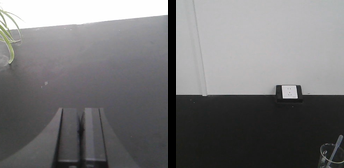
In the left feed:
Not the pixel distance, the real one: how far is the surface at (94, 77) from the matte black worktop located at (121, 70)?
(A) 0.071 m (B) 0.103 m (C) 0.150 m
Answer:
(A)
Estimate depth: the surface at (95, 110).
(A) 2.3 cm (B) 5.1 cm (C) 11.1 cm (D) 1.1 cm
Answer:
(C)
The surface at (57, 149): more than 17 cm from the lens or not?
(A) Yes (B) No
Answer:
(B)
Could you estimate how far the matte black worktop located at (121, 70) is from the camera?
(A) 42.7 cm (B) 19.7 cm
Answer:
(A)
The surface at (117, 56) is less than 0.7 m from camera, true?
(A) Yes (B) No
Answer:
(A)
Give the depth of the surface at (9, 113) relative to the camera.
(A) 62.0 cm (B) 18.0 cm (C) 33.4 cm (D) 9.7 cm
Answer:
(C)
